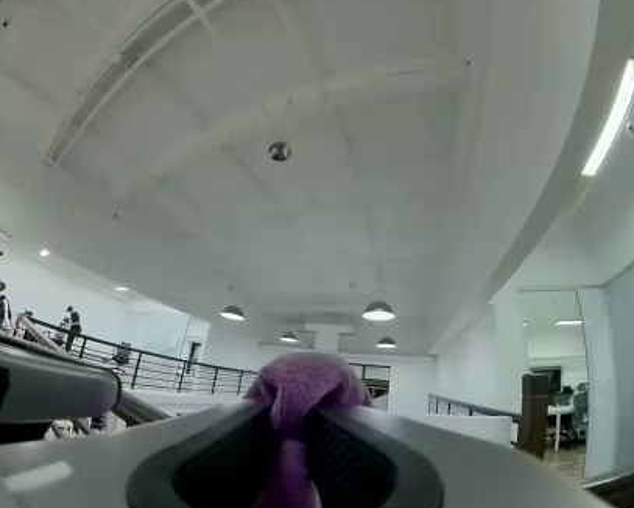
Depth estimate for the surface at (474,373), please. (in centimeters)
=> 282.8 cm
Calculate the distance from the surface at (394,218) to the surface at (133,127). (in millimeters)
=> 3779 mm
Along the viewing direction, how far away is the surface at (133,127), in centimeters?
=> 225.7 cm
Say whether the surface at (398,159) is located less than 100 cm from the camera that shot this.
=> no
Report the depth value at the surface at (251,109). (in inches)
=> 86.6 in
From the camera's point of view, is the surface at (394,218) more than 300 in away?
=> no
